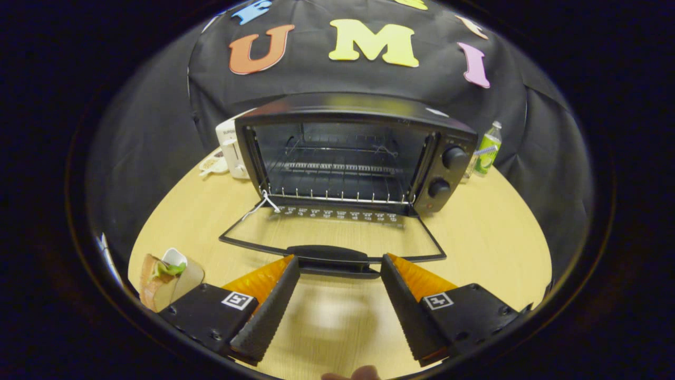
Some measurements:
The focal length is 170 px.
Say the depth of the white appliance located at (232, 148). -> 29.3 centimetres
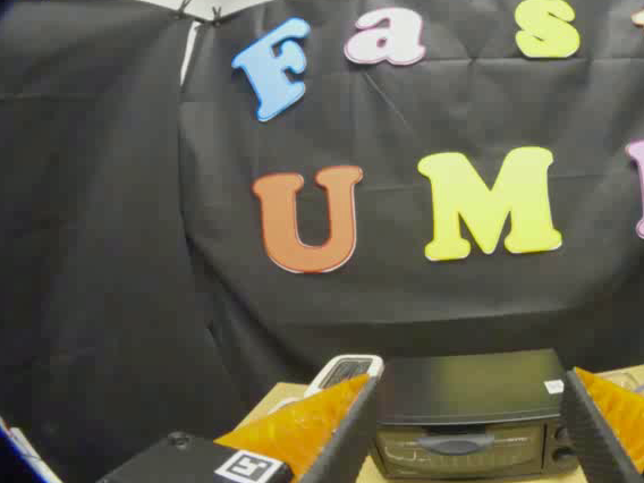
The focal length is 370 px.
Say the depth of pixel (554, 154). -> 76.4 centimetres
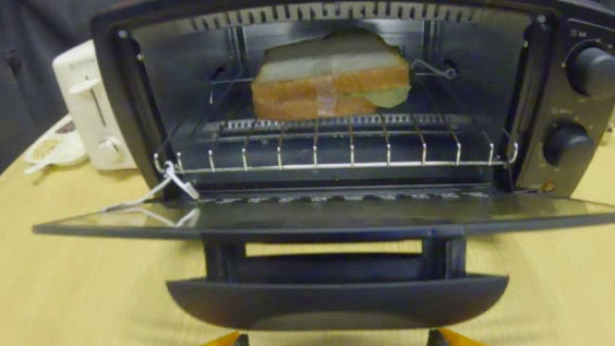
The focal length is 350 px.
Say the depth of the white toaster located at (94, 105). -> 29.2 centimetres
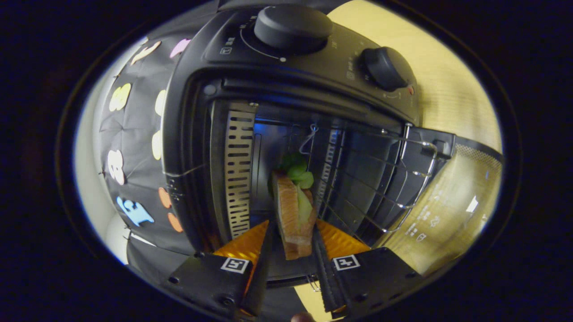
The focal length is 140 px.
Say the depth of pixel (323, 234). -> 10.4 centimetres
